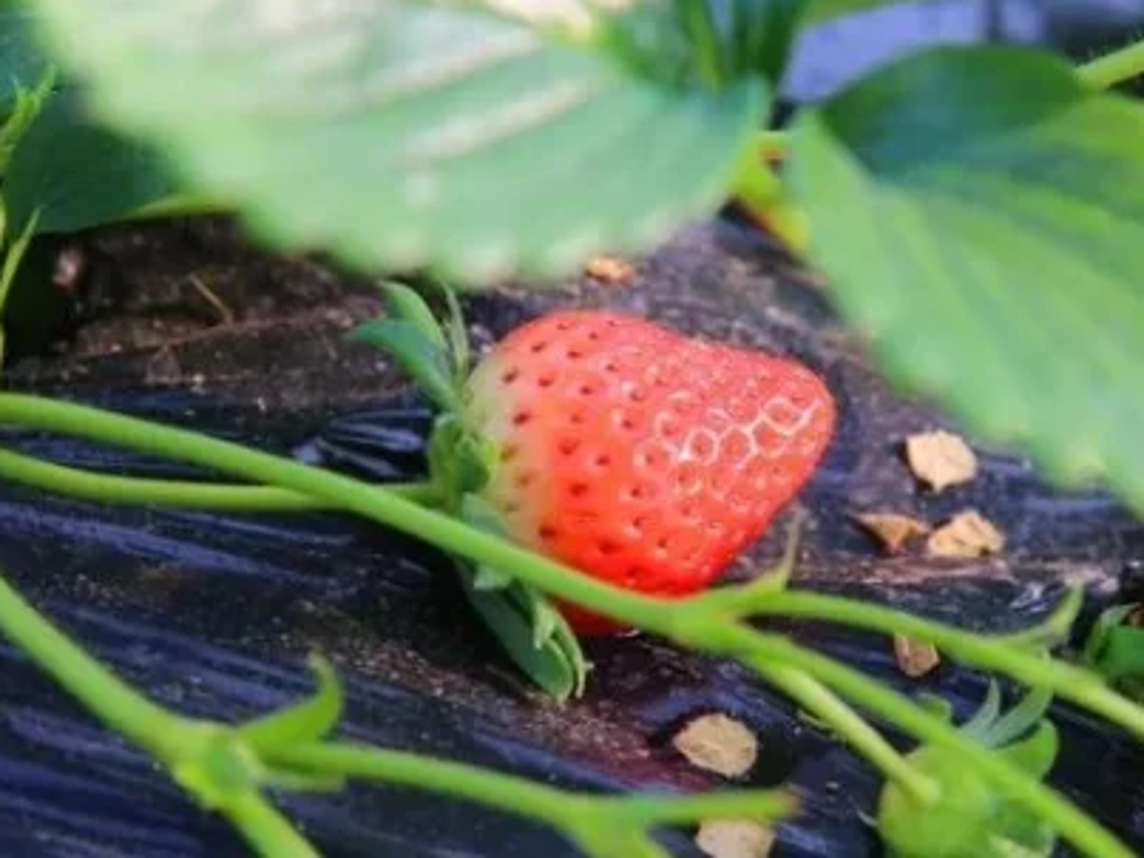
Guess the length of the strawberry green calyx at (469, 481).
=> 48 mm
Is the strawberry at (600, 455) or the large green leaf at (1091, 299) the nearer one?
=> the large green leaf
